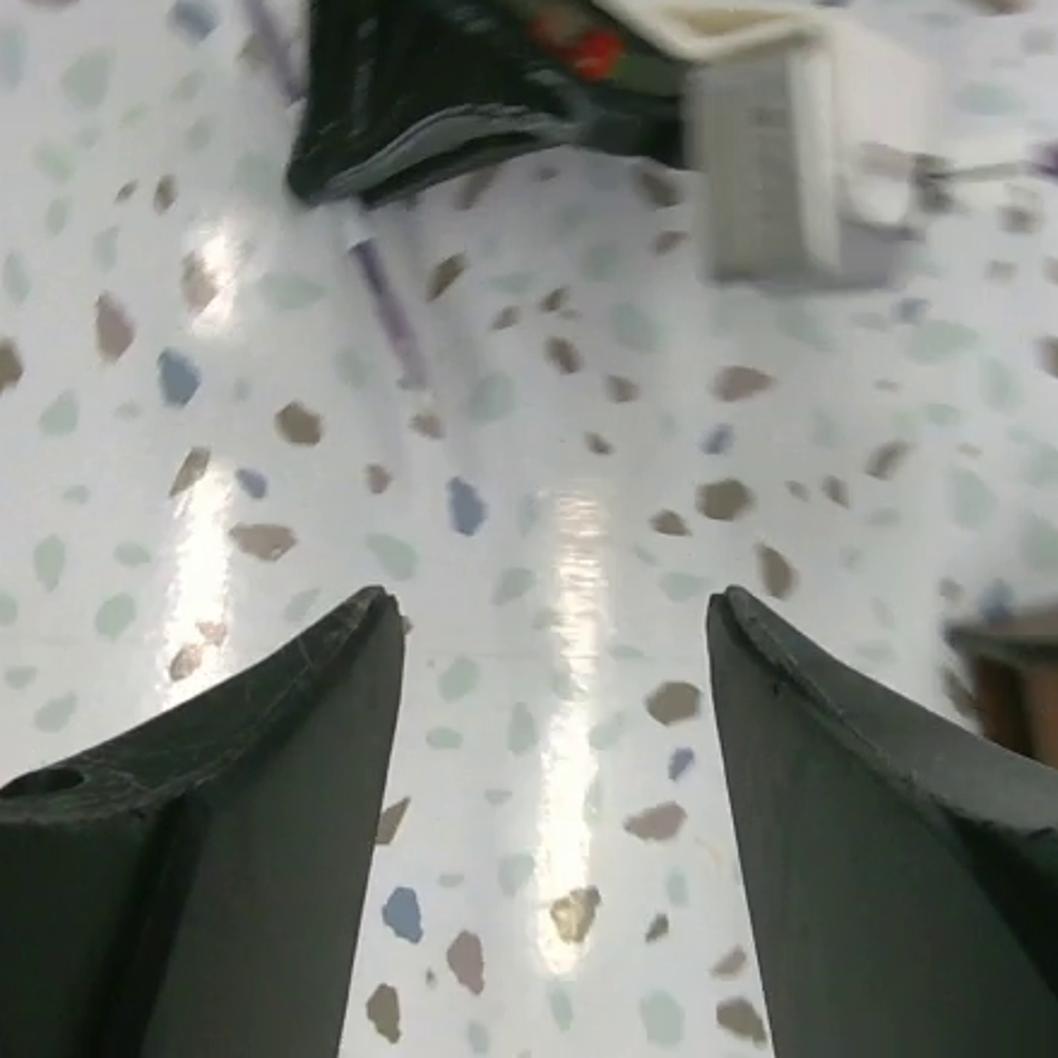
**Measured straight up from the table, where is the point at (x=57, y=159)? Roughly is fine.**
Its height is 0 in.

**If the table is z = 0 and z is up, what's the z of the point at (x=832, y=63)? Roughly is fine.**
Its height is 7 in.

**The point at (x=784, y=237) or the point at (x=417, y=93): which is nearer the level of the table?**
The point at (x=417, y=93) is lower.

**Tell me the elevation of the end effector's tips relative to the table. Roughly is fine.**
I'd estimate 7 in.

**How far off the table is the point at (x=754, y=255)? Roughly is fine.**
Its height is 6 in.

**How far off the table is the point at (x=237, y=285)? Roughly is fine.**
Its height is 0 in.

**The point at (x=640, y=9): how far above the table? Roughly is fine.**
It's 6 in up.

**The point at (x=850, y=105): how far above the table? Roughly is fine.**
Its height is 7 in.

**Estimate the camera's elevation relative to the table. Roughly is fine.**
The camera is at 13 in.

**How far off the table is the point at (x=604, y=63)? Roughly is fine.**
It's 6 in up.

